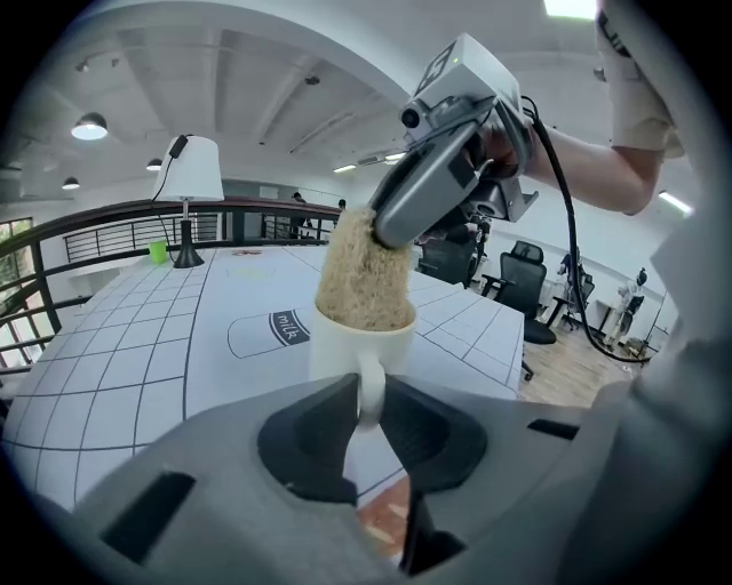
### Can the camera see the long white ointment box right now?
No.

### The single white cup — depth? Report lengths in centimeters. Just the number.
10.8

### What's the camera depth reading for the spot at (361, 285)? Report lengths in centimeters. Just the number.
10.3

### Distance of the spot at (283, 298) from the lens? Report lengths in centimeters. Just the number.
31.6

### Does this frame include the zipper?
No.

